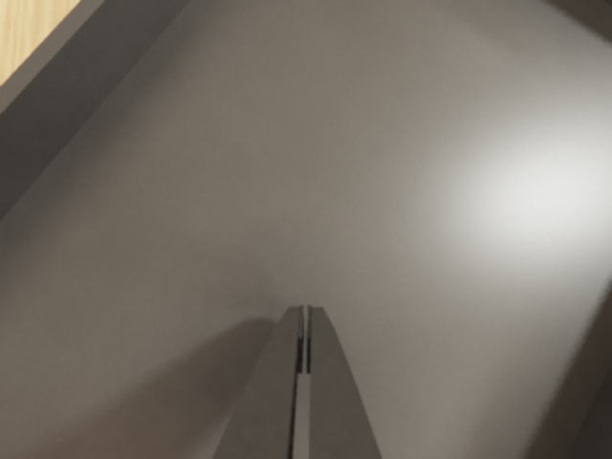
Question: When you look at this photo, can you tell me which of the two, the spot at pixel (341,205) or the spot at pixel (36,68), is positioned farther away from the camera that took it?
Answer: Looks like the spot at pixel (341,205).

Question: When you look at this photo, can you tell me which of the two, the spot at pixel (27,457) or the spot at pixel (462,2), is positioned farther away from the camera that took it?
Answer: Looks like the spot at pixel (462,2).

Question: 6 cm: is the tray @ (315,199) farther than that from the camera?
Answer: Yes.

Question: Would you say the spot at pixel (124,207) sits under 6.5 cm away from the camera?
Answer: No.

Question: Can you tell how far the spot at pixel (579,333) is from the camera?
Answer: I'd say 13.4 cm.

Question: Compute the depth of the spot at pixel (321,31) in camera coordinates.
Answer: I'd say 14.3 cm.

